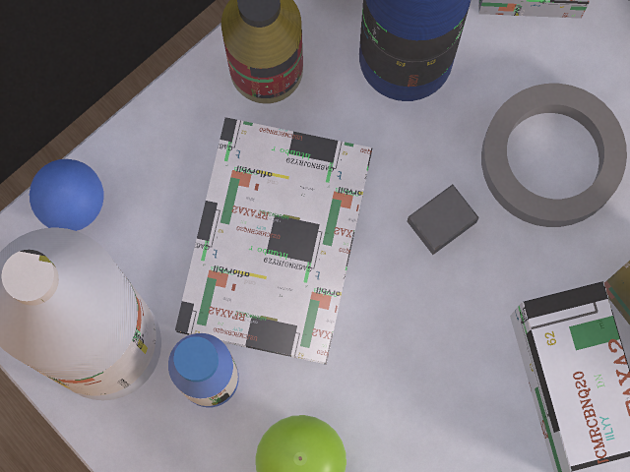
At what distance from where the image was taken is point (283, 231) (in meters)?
1.16

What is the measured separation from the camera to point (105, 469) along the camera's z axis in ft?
3.74

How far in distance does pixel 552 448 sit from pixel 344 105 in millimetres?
315

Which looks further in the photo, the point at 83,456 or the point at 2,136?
the point at 2,136

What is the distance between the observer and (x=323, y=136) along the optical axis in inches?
46.91

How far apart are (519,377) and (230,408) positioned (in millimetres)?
223

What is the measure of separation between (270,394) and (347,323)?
8.2cm

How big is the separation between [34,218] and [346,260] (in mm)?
247

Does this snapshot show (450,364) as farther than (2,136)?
No

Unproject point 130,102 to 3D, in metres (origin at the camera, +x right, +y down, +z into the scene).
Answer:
(-0.148, -0.107, 1.198)

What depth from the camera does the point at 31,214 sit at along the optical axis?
3.871ft

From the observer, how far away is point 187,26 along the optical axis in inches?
81.67

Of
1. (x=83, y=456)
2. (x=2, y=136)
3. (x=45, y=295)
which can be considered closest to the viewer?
(x=45, y=295)

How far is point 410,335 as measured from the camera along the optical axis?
1160 millimetres

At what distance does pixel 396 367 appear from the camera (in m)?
1.16

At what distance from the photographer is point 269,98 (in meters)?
1.18

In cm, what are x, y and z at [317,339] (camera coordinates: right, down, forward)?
(0.2, 8.0, 114.7)

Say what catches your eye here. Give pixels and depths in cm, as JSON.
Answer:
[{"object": "bottle", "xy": [75, 315], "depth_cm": 89.5}, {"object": "ball", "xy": [66, 195], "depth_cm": 112.5}]
